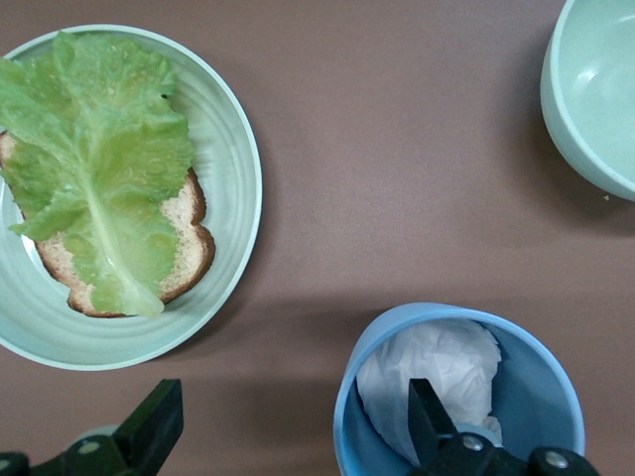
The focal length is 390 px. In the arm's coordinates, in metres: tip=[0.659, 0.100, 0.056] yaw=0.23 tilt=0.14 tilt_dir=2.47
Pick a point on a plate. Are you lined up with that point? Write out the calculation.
Plate: pixel (41, 327)
Going straight down, the gripper lands at: (313, 349)
Error right in the image ≈ -0.162 m
Error up in the image ≈ 0.015 m
Image right, in the arm's axes = (cos(yaw), sin(yaw)) = (cos(0.23), sin(0.23)) = (0.974, 0.228)
Image up, in the arm's axes = (-sin(yaw), cos(yaw)) = (-0.228, 0.974)
Move = error right × image right + error up × image up = -0.162 × (0.974, 0.228) + 0.015 × (-0.228, 0.974) = (-0.161, -0.022) m
New position = tip + move = (0.659, 0.100) + (-0.161, -0.022) = (0.498, 0.078) m
Distance to move = √((-0.161)² + (-0.022)²) = 0.162 m
Lined up (within 0.02 m)? 0.162 ≥ 0.02, so no
